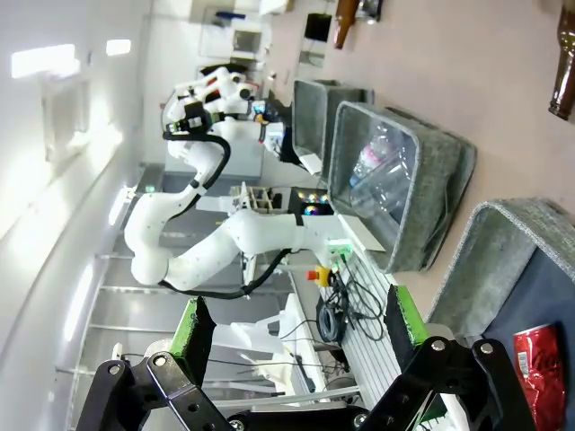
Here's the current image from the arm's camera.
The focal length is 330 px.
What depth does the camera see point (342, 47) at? 803 millimetres
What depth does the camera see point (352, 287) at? 1006 millimetres
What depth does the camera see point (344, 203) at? 671 millimetres
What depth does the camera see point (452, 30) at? 408 millimetres
